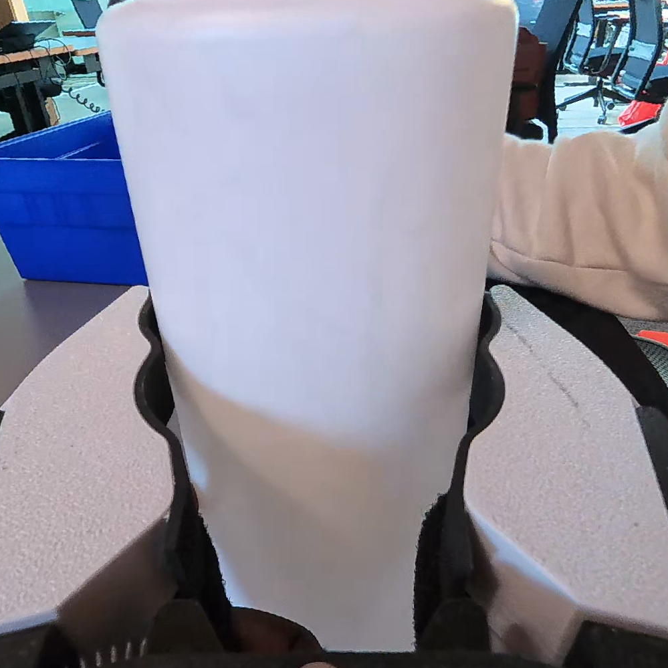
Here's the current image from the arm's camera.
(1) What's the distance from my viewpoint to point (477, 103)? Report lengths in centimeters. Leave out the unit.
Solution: 7.9
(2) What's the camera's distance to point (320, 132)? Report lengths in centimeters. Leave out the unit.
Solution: 7.2
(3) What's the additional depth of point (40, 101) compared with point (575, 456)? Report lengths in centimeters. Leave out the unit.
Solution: 300.2
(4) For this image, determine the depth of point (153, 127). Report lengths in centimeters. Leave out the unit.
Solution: 7.8
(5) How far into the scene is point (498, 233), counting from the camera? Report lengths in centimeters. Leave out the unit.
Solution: 34.0
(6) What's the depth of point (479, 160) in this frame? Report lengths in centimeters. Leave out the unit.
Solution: 8.4
